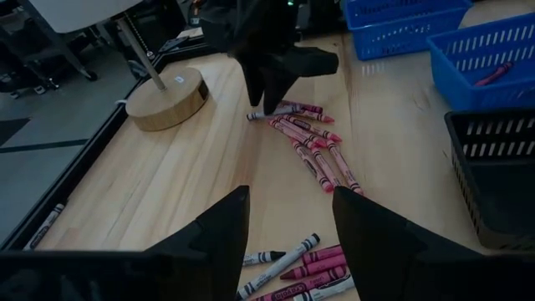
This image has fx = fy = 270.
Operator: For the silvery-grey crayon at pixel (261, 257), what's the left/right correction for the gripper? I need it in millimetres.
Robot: 18 mm left
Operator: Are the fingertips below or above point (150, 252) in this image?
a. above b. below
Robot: a
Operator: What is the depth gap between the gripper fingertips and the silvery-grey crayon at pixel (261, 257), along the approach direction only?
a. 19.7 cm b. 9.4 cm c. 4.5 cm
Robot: b
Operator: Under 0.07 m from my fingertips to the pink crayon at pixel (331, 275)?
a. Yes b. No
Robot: b
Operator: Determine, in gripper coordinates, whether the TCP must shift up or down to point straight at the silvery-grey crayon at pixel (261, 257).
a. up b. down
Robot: b
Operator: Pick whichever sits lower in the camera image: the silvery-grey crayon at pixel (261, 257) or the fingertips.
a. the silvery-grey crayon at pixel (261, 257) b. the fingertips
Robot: a
